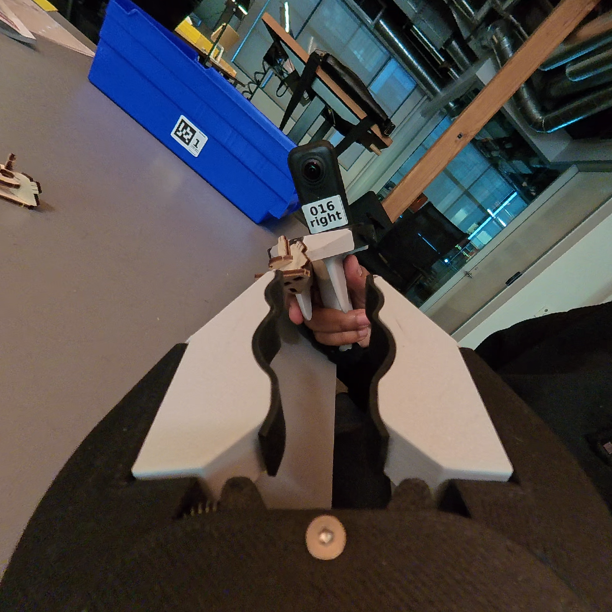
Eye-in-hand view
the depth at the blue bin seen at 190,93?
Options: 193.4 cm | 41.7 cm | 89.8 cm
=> 41.7 cm
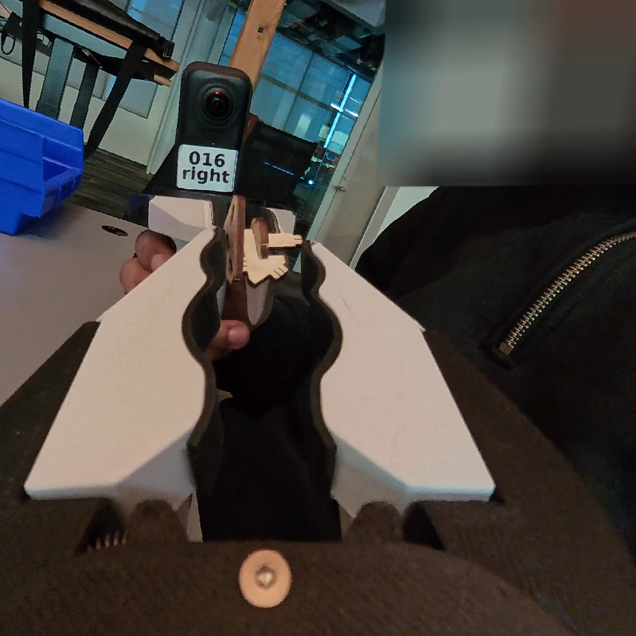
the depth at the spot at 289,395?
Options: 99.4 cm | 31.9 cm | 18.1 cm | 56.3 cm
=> 31.9 cm
